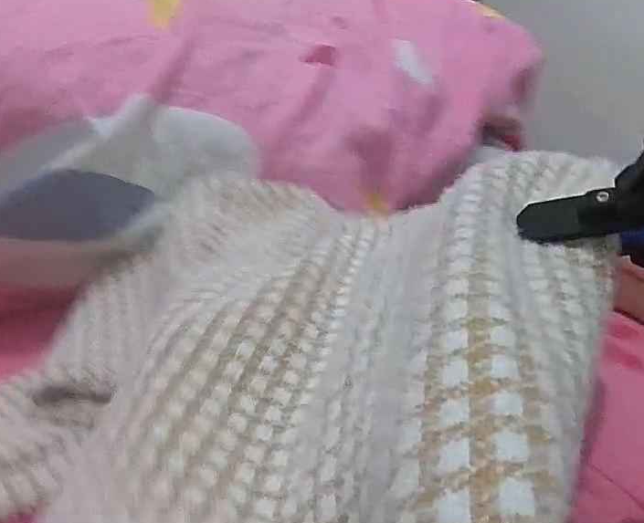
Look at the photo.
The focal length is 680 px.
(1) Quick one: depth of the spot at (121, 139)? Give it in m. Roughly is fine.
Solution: It's 0.51 m away.
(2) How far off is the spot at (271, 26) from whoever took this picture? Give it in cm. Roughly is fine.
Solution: 68 cm, roughly.
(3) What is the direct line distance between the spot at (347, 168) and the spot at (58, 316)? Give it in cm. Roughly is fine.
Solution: Best guess: 30 cm.
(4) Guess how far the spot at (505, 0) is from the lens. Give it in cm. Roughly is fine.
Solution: 213 cm from the camera.
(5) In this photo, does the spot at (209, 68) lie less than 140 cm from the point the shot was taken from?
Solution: yep
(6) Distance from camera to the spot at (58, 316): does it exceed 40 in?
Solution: nope
